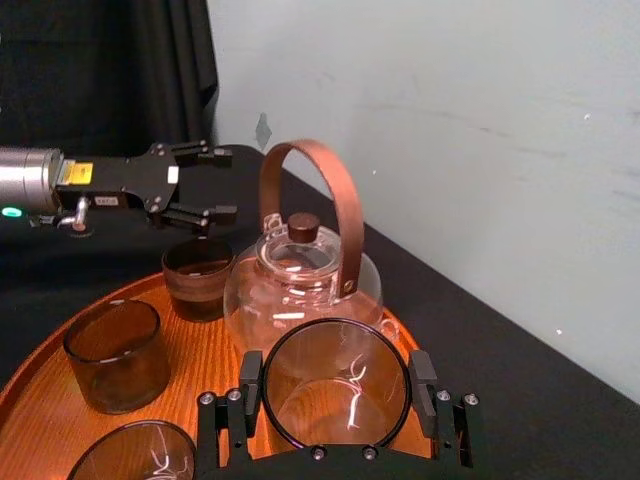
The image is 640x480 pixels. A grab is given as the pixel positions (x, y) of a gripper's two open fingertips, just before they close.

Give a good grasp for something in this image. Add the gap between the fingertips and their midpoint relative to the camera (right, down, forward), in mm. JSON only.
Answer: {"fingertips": [[57, 378], [177, 335]], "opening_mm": 87, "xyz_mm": [-157, 86, 306]}

